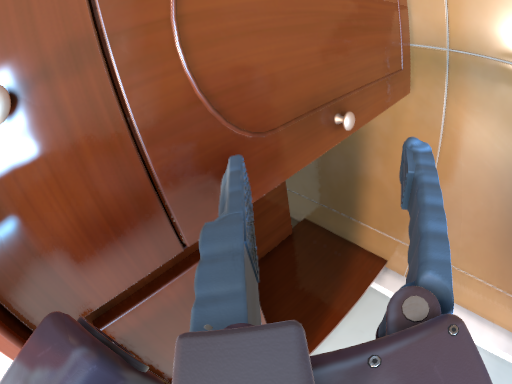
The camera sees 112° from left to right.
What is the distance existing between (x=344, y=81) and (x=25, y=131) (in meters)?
0.33

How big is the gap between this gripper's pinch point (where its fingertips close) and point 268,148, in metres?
0.06

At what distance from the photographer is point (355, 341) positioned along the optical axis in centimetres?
69.6

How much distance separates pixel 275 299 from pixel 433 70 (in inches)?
31.96

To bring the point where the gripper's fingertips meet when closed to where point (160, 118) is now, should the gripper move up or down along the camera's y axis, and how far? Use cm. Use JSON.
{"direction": "up", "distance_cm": 3.8}

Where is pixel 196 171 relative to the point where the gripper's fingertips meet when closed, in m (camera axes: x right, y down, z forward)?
(-0.042, -0.002, 0.006)

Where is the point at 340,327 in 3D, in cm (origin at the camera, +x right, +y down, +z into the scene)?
(27.6, 44.3, 75.0)

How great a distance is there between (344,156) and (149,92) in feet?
2.39

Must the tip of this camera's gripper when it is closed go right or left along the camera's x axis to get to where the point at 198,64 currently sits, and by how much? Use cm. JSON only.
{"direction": "left", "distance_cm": 3.6}

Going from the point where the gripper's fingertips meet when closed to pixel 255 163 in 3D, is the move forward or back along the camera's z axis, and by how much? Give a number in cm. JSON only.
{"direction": "forward", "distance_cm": 4.6}

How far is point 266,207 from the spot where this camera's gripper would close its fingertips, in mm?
715

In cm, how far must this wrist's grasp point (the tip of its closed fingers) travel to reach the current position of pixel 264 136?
5.7

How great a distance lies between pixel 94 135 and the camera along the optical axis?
14.5 centimetres

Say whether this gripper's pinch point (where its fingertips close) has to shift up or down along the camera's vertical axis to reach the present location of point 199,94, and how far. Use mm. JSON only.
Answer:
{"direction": "up", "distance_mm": 59}

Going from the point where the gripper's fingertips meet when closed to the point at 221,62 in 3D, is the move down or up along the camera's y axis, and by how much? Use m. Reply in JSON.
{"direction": "up", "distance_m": 0.087}

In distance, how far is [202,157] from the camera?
208mm

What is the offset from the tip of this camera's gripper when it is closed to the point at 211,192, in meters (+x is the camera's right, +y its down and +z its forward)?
(-0.032, 0.015, 0.023)

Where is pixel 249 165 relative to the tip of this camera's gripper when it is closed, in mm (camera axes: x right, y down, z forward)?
(1, -10, 42)

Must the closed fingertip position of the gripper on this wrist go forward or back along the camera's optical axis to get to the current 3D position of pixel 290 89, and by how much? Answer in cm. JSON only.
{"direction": "forward", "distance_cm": 4.3}

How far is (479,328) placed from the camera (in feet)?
1.84
